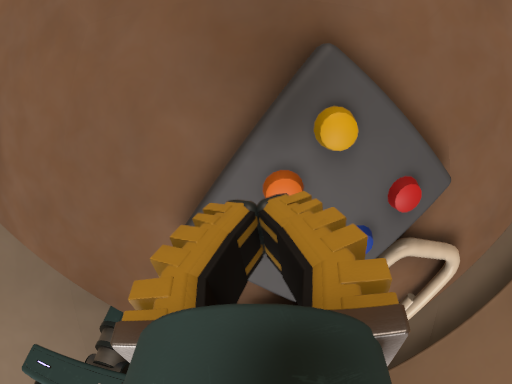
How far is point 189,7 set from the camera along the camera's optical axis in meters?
0.15

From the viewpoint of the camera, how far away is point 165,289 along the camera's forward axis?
0.07 m

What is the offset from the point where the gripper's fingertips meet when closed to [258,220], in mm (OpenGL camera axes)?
(-1, 7, 3)

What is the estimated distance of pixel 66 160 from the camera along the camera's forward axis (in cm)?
21.4

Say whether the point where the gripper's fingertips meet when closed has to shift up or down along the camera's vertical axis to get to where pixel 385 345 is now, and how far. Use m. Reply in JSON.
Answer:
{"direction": "down", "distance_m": 0.017}

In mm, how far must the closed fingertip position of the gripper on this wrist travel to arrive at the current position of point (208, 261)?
38

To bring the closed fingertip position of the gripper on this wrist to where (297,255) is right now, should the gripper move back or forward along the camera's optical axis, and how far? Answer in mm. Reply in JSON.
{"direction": "back", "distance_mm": 36}

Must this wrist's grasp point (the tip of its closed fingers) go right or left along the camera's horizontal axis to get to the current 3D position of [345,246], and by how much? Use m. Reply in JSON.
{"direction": "right", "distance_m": 0.027}

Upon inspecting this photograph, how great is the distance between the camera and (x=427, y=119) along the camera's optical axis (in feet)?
0.61

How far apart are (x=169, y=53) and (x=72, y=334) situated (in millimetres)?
1328

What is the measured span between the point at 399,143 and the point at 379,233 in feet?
0.29

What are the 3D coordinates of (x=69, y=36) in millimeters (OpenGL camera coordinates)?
(-175, 146, -153)

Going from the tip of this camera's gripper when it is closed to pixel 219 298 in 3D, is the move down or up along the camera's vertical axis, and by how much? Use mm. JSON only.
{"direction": "down", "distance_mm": 19}

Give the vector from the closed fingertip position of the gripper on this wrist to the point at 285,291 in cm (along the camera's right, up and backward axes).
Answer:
(3.0, -8.8, -13.7)

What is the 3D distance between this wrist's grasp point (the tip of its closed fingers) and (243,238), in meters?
0.02

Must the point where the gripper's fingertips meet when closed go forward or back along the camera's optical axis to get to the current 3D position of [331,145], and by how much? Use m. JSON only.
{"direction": "forward", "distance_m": 0.047}

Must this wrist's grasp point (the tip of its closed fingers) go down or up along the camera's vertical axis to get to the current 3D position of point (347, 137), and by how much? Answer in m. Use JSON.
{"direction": "up", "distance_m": 0.058}

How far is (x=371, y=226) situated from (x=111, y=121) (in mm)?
260

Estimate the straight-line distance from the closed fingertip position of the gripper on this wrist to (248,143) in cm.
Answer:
8.6

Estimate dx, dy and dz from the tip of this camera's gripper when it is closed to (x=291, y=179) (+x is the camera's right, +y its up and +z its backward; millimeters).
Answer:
(23, 30, -63)
